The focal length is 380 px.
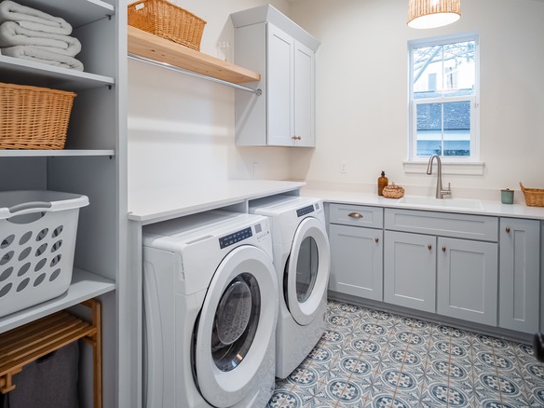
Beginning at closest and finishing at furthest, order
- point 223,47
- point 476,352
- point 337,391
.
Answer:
point 337,391 → point 476,352 → point 223,47

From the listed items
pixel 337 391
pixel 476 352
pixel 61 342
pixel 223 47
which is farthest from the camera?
pixel 223 47

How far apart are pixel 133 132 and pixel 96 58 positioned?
808 millimetres

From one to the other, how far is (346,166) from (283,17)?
144 cm

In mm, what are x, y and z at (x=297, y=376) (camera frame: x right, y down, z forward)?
(141, 967, 2130)

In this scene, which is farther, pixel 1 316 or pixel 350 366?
pixel 350 366

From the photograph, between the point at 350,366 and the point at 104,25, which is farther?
the point at 350,366

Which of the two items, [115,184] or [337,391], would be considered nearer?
[115,184]

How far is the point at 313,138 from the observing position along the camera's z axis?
3.70 metres

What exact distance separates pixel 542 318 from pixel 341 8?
2954 millimetres

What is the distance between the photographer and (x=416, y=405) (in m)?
1.90

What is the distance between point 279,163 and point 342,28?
1.38m

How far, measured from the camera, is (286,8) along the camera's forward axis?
378 cm

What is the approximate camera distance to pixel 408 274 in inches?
111

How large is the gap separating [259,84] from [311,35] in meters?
0.97

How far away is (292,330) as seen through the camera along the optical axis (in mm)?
2074

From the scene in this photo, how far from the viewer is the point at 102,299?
1414 millimetres

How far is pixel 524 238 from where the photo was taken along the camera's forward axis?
2.43m

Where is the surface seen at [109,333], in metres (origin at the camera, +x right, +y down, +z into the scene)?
(-0.61, 0.49, 1.39)

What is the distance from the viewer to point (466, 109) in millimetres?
3213

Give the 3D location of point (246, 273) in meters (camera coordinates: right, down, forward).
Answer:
(-0.12, 0.31, 1.67)

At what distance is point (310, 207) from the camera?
231 cm

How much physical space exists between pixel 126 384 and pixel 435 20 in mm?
2552
